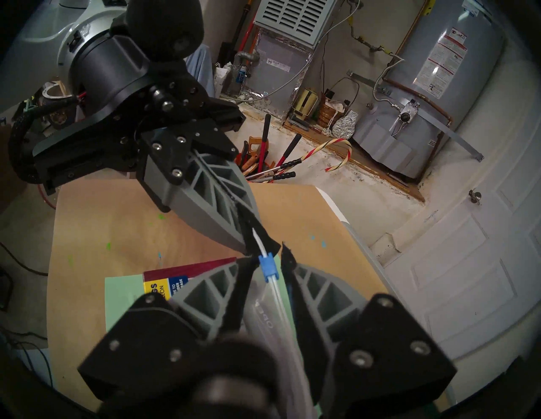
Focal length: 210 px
(1) Between the point at (216, 77) and the point at (250, 105), what's the distance? In m, please. Answer in JSON.
Solution: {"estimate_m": 0.27}
(2) Determine whether the point at (216, 77) or the point at (346, 69) is closer to the camera. Answer in JSON.
Solution: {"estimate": "point at (216, 77)"}
(3) Of the point at (346, 93) and the point at (426, 80), which is a longer way from the camera? Answer in JSON.
Solution: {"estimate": "point at (346, 93)"}
(4) Compute the depth of the point at (390, 43) in camera coordinates. In m, please. Answer in JSON.
Solution: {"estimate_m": 1.28}
(5) So how far away from us is the point at (250, 105) in this picture? In m, please. Answer in JSON.
Solution: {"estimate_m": 1.31}
(6) How far does the camera sit from the point at (370, 148)? In m, please. Answer in JSON.
Solution: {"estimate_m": 1.34}
